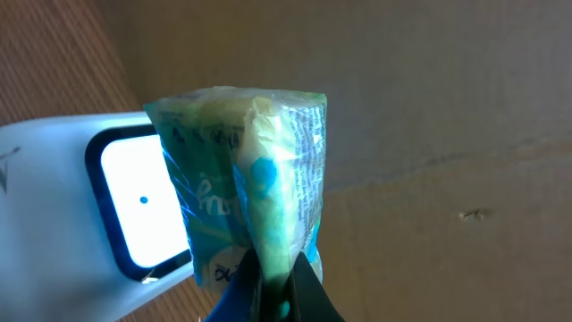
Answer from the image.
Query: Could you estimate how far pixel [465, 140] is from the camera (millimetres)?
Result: about 194 mm
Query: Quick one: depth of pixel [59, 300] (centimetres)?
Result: about 10.7 cm
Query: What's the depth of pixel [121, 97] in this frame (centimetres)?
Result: about 22.6 cm
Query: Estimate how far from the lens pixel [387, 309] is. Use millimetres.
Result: about 238 mm
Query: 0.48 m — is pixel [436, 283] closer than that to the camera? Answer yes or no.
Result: yes
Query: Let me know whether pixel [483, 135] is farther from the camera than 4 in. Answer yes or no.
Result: yes
